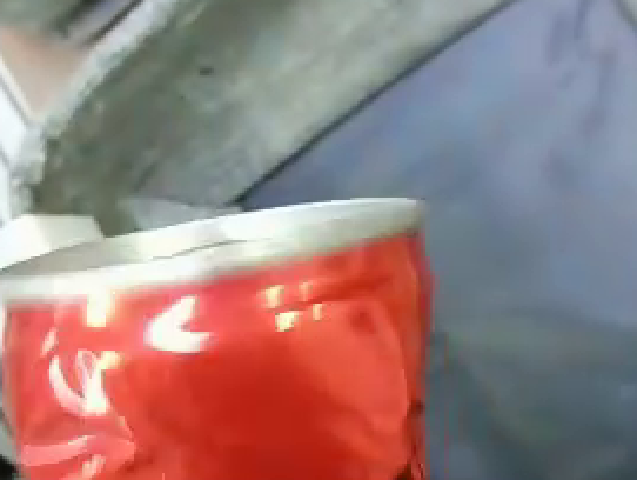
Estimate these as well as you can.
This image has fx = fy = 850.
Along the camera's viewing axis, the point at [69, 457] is 9 cm out.
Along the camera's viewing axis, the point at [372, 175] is 32 cm out.
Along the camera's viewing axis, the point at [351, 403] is 9 cm out.
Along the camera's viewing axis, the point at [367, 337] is 9 cm out.
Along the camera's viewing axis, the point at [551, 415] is 30 cm out.
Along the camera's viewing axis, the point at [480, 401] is 31 cm out.
